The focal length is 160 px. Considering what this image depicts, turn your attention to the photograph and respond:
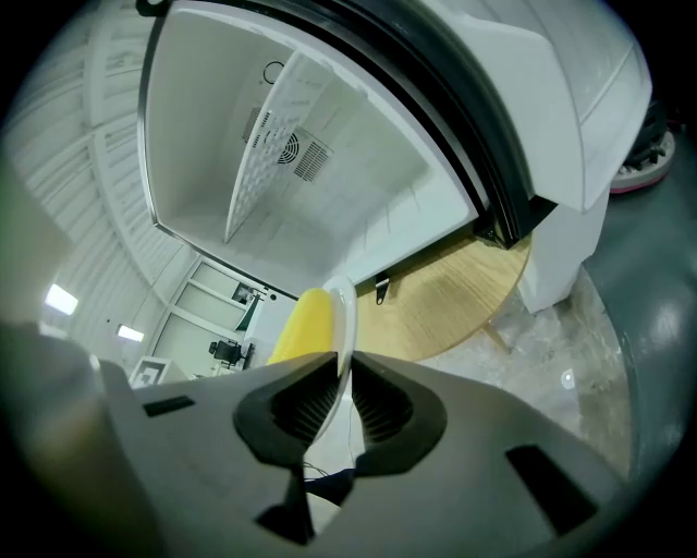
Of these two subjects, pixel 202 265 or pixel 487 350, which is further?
pixel 202 265

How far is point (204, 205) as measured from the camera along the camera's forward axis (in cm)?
29.7

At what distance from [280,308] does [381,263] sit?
253.9 cm

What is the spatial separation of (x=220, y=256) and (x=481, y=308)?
1.495 feet

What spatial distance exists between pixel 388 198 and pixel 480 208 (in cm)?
22.3

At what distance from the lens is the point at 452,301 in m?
0.195

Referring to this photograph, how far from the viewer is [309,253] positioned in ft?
1.487

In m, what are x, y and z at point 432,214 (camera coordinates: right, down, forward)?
(0.123, -0.090, 0.214)

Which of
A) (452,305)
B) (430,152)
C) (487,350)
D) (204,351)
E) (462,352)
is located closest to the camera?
(430,152)

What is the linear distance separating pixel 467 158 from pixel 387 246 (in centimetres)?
18.7

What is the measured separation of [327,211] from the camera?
425mm

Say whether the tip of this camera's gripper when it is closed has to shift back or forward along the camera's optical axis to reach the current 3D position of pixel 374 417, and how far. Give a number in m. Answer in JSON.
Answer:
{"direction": "back", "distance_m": 0.028}

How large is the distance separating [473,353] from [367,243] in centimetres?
77.7

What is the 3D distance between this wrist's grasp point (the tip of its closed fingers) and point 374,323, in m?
0.198

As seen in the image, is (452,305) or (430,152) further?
(452,305)

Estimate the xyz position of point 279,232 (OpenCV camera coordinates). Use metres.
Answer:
(-0.183, -0.117, 0.412)

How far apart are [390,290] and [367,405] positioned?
23.0 centimetres

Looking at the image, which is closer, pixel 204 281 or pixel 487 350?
pixel 487 350

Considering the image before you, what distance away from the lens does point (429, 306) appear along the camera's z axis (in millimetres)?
219

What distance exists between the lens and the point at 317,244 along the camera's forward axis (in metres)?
0.483

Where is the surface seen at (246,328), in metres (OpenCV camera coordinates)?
(-2.747, 1.409, 3.942)

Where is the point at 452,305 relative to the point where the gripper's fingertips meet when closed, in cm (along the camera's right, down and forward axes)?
(14.4, -1.5, 8.6)

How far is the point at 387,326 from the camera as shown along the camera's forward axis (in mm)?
266

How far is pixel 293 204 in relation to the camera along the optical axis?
41.3cm

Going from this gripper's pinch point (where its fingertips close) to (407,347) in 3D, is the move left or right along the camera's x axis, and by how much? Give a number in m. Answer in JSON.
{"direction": "right", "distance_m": 0.093}

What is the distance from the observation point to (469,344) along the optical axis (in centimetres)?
66.8

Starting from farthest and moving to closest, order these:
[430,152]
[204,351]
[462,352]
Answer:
[204,351], [462,352], [430,152]
